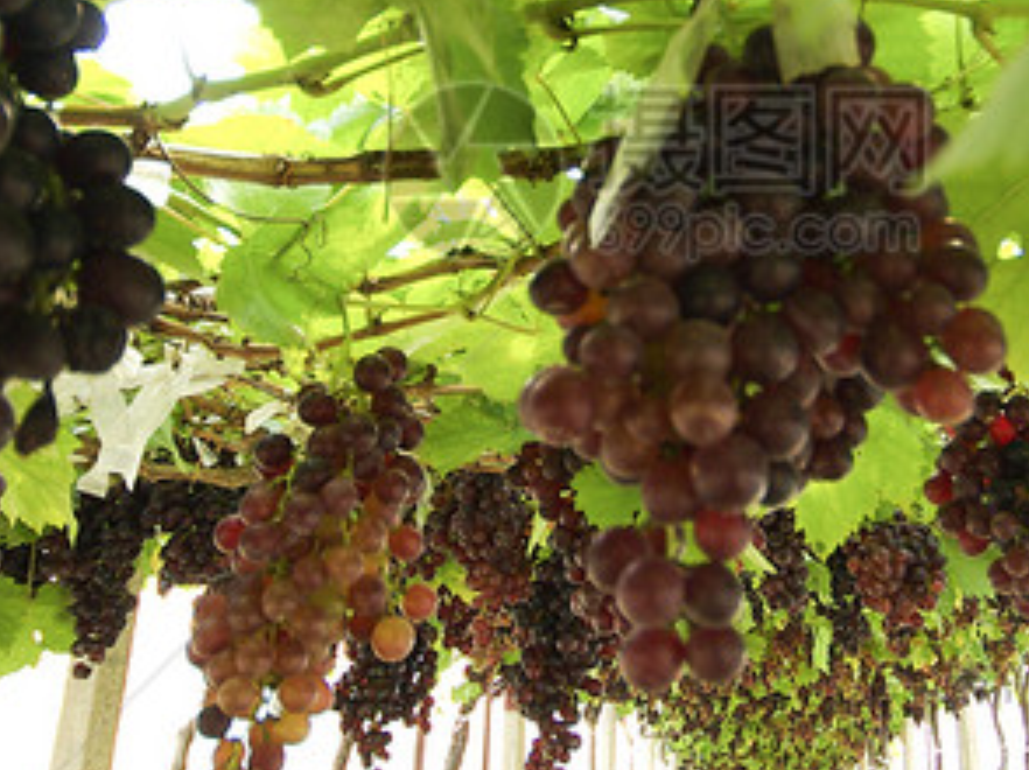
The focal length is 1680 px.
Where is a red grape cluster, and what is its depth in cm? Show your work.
Location: (761, 295)
Edges: (607, 470), (922, 92)
Span in the image = √((922 − 607)² + (470 − 92)²) = 492 px
Actual span ≈ 12.8 cm
Distance = focal length × actual span ÷ span in the image = 1680 × 12.8 ÷ 492 = 43.7 cm
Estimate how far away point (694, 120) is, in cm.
45.0
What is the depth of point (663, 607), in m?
0.421
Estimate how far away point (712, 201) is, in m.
0.438
